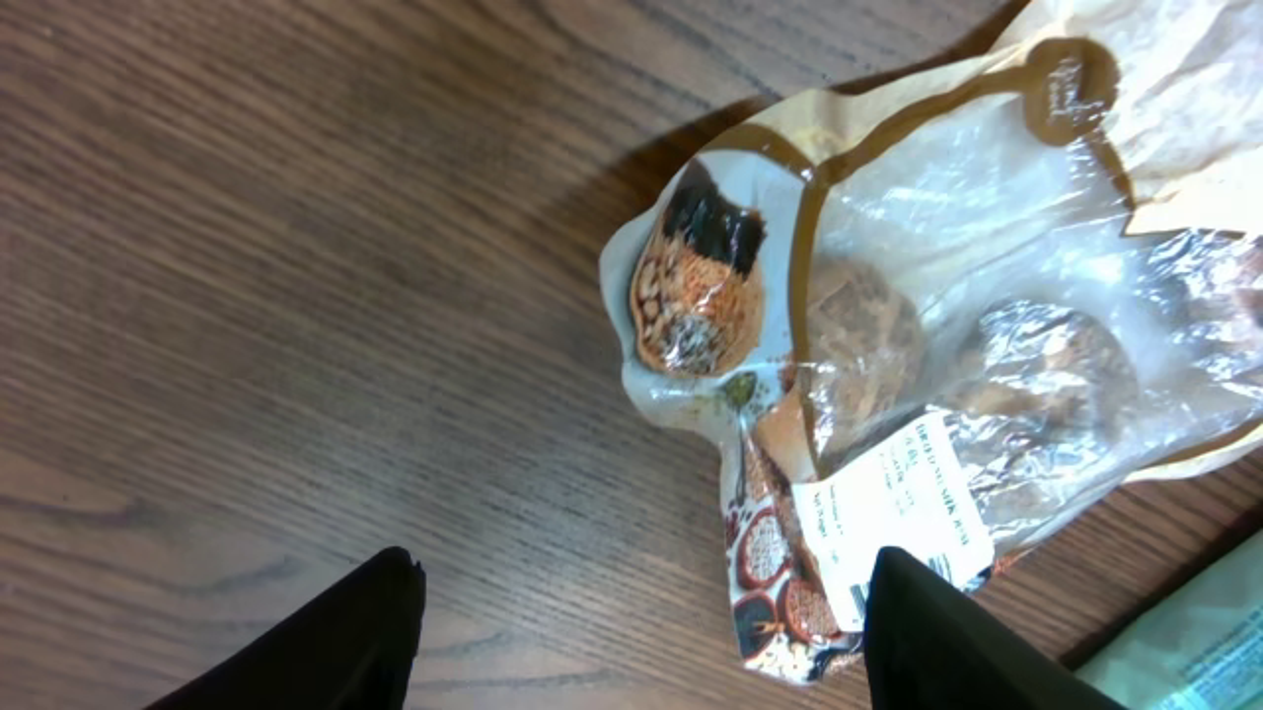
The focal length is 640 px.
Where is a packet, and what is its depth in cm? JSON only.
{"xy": [932, 284], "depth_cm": 14.0}
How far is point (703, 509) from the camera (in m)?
0.17
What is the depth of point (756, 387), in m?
0.14
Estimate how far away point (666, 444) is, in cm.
16.9
